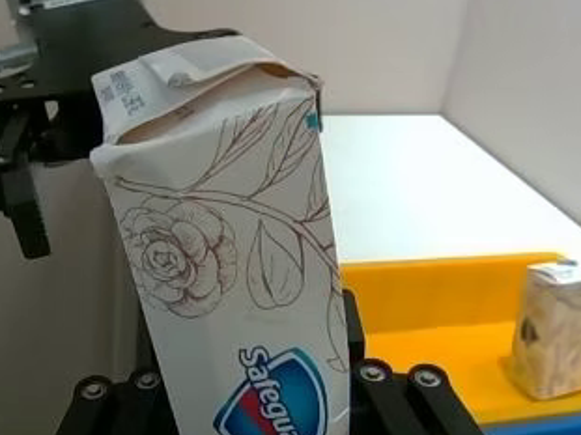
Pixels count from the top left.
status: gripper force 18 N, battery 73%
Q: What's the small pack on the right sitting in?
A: a yellow-orange tray or bin
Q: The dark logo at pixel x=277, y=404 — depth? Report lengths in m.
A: The camera is 0.134 m from the dark logo at pixel x=277, y=404.
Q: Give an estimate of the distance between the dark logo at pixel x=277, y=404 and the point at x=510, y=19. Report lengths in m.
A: Estimated: 0.887 m.
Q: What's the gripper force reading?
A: The gripper force is 18 N.
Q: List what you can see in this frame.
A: A floral-printed carton, black gripper parts, a yellow-orange bin, a second smaller pack, and a white surface with pale walls behind.
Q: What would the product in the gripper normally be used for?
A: It's a Safeguard product, normally used for washing skin.
